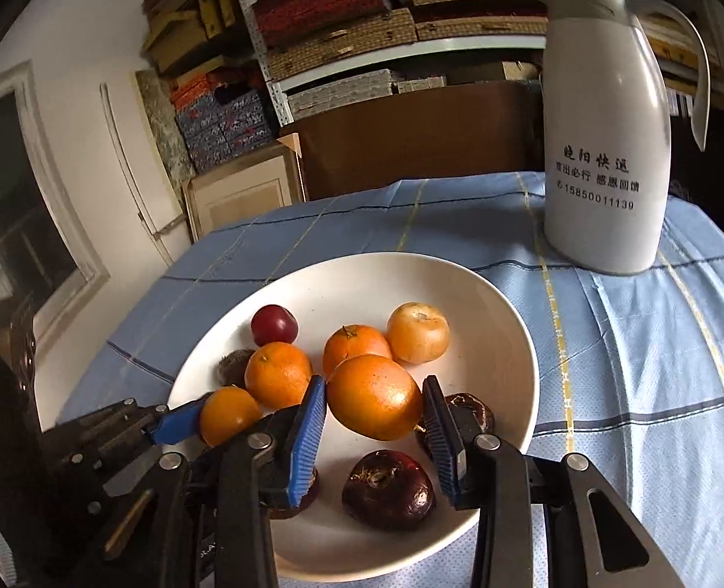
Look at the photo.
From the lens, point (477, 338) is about 19 cm away.
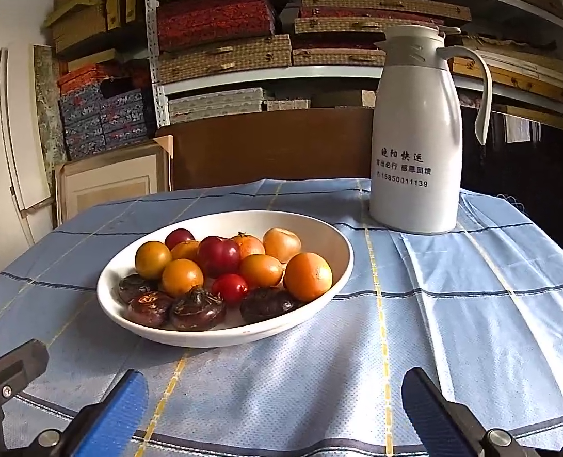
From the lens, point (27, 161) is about 112 cm away.
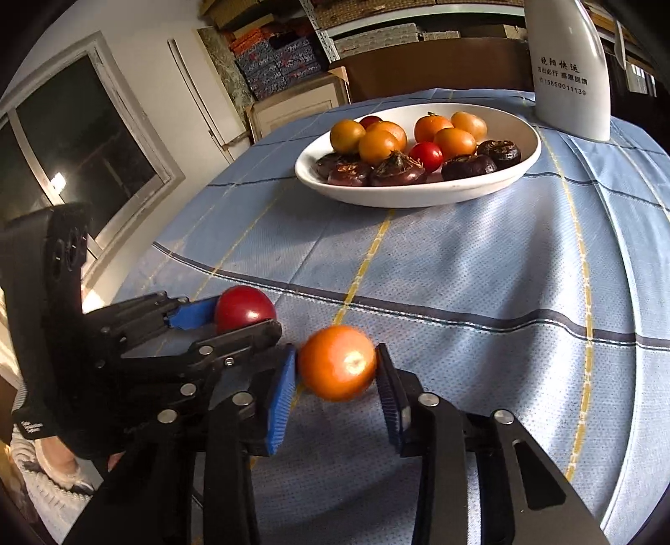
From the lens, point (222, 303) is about 14 cm away.
